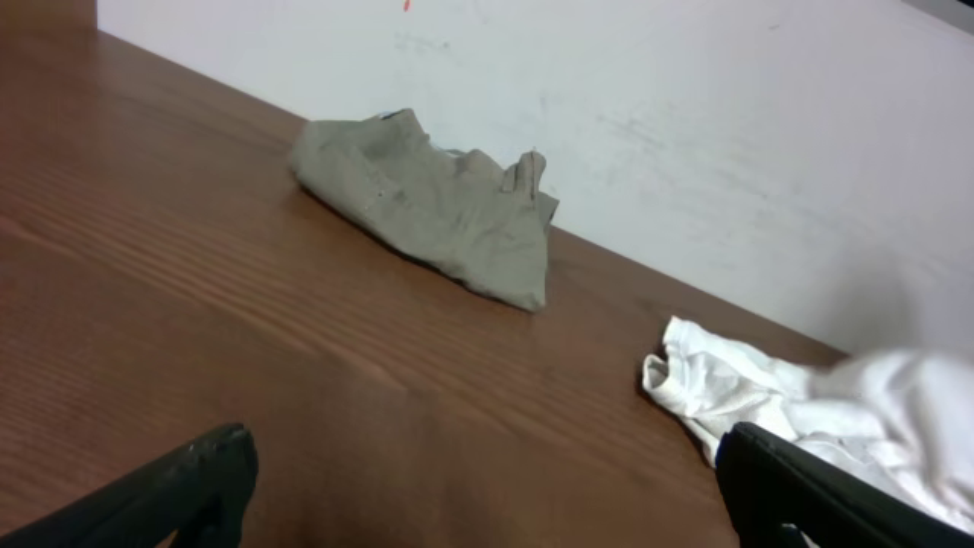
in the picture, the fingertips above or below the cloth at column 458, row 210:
below
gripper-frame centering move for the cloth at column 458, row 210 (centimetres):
left: 3, down: 8
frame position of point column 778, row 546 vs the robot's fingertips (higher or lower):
lower
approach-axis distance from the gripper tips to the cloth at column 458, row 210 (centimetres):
37
